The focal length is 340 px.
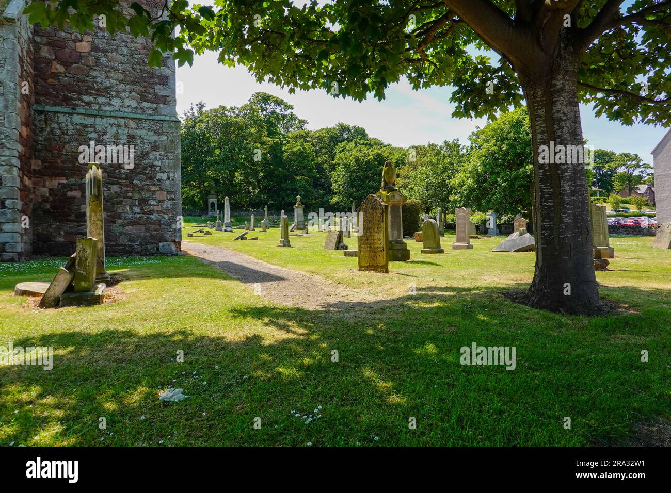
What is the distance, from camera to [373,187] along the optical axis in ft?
173

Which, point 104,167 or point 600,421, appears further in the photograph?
point 104,167

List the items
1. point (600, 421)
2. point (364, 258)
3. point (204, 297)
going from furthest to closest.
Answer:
point (364, 258) → point (204, 297) → point (600, 421)

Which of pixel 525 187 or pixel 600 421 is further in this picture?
pixel 525 187

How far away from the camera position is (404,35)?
6242 mm

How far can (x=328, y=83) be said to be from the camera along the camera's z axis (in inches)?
268

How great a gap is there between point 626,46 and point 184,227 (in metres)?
36.6

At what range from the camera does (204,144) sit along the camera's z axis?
53.5 metres

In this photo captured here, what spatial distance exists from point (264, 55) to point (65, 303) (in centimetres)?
589

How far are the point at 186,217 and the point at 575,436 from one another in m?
53.4

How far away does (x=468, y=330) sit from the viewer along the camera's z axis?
458 cm

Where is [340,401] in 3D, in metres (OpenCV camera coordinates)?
(0.05, 1.32, 2.93)

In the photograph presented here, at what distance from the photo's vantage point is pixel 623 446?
243 centimetres

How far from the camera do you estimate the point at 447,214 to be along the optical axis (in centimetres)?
3988

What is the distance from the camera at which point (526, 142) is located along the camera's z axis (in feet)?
89.6

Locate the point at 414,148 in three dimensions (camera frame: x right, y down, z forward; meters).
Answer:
(13.78, -17.01, 59.81)

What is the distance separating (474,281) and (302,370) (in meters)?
6.06

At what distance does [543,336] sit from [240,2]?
21.2ft

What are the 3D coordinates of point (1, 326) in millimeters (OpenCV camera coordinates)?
(-4782, 1143, 4930)

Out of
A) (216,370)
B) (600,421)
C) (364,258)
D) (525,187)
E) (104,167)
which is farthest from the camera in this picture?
(525,187)

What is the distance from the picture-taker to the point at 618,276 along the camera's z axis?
29.1ft

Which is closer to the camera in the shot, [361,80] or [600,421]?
[600,421]

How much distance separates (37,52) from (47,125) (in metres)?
2.54
